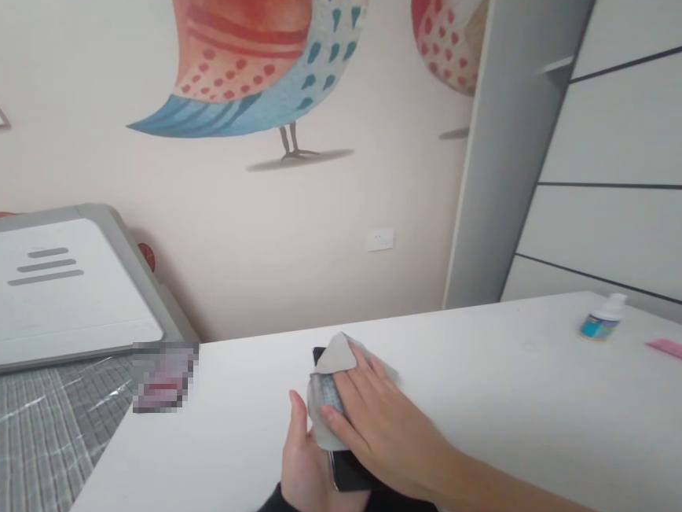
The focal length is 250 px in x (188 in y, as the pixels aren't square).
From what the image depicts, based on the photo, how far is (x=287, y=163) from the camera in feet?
2.290

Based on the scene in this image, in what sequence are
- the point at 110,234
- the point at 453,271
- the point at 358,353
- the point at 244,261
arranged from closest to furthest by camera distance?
the point at 358,353 → the point at 110,234 → the point at 244,261 → the point at 453,271

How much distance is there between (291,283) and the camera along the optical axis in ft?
2.940

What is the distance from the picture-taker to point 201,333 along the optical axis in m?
0.850

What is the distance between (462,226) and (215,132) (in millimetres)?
820

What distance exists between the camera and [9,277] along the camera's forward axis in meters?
0.464

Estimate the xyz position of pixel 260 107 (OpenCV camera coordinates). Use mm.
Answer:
(-202, -492, 616)

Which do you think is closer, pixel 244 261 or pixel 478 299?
pixel 244 261

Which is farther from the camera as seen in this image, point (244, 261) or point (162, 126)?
point (244, 261)

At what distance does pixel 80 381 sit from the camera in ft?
1.720

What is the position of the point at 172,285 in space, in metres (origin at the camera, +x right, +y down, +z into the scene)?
(-0.576, 0.136, 0.746)

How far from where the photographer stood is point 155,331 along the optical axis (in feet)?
2.042

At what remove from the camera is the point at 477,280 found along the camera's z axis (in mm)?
994

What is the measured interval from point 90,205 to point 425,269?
1078 millimetres

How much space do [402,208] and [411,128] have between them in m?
0.281

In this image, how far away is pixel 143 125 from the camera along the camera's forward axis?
0.538m

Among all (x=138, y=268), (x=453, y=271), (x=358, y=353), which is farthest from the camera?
(x=453, y=271)

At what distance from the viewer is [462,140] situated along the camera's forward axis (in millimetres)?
816

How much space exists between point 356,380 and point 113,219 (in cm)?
68.9

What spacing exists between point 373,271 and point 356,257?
0.351ft

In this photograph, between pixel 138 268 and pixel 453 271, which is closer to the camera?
pixel 138 268

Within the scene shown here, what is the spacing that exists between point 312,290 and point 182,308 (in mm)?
489

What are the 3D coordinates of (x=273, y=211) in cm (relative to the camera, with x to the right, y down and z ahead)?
(-21.0, -18.3, 76.2)
